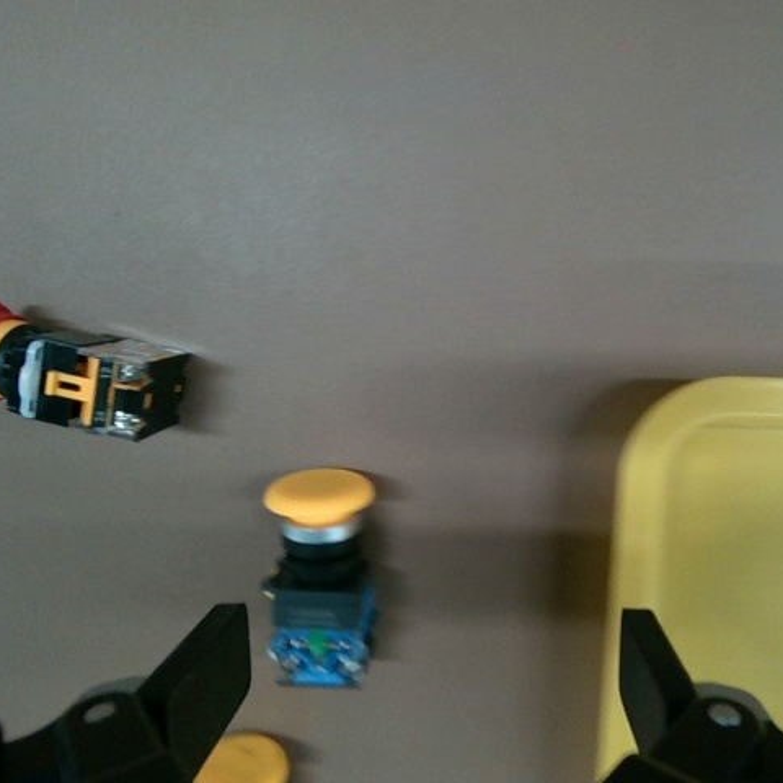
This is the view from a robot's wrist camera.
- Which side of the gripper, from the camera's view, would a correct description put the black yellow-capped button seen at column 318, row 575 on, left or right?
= left
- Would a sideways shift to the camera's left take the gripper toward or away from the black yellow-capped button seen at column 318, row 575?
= toward
